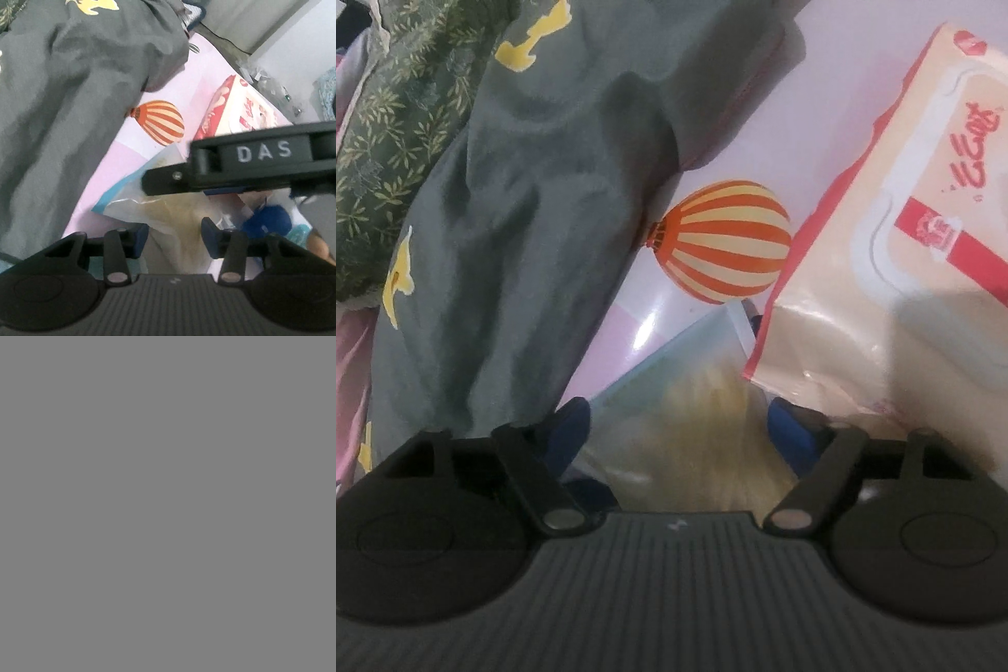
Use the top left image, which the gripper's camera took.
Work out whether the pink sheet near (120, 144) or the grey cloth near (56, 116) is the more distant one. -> The pink sheet.
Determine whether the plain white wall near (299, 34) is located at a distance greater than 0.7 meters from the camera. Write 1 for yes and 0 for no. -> 1
